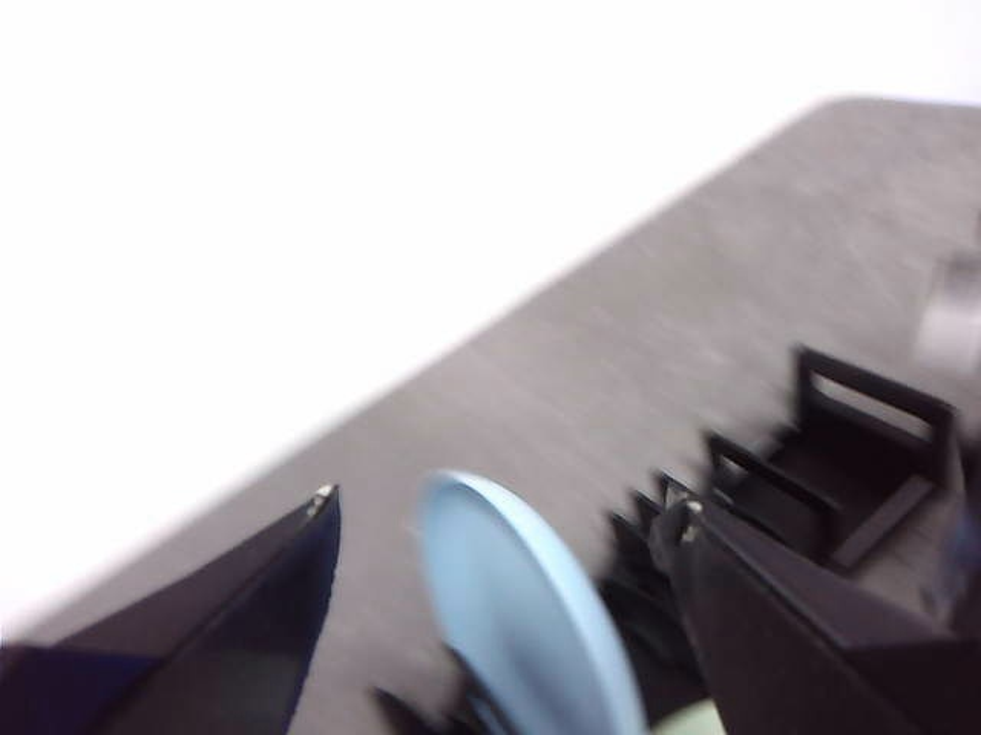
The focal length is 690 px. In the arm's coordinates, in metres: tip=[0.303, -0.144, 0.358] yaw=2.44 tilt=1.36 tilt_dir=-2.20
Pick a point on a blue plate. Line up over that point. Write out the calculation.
Blue plate: pixel (521, 614)
Where the gripper would land: below the image
Error right in the image ≈ -0.067 m
Error up in the image ≈ 0.170 m
Image right, in the arm's axes = (cos(yaw), sin(yaw)) = (cos(2.44), sin(2.44)) = (-0.764, 0.645)
Image up, in the arm's axes = (-sin(yaw), cos(yaw)) = (-0.645, -0.764)
Move = error right × image right + error up × image up = -0.067 × (-0.764, 0.645) + 0.170 × (-0.645, -0.764) = (-0.058, -0.173) m
New position = tip + move = (0.303, -0.144) + (-0.058, -0.173) = (0.245, -0.317) m
Distance to move = √((-0.058)² + (-0.173)²) = 0.182 m
Lined up before the move (within 0.02 m)? 0.182 ≥ 0.02, so no
